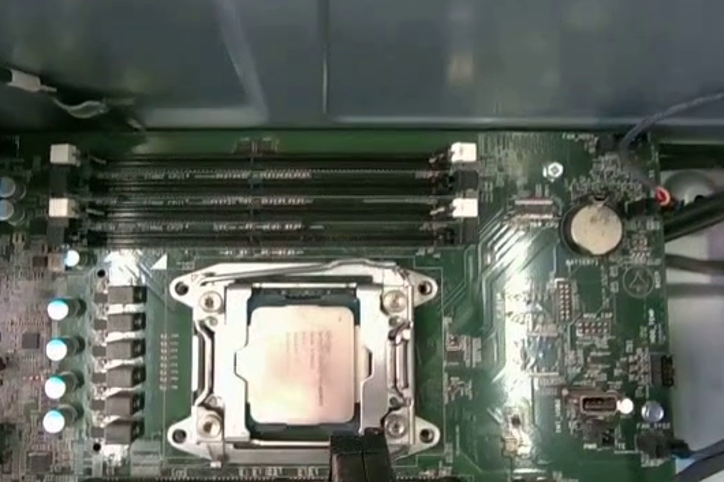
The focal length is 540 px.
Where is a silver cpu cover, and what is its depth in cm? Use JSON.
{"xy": [301, 358], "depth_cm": 20.0}
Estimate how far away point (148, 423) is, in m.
0.205
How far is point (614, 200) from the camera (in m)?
0.214
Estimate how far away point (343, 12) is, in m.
0.130
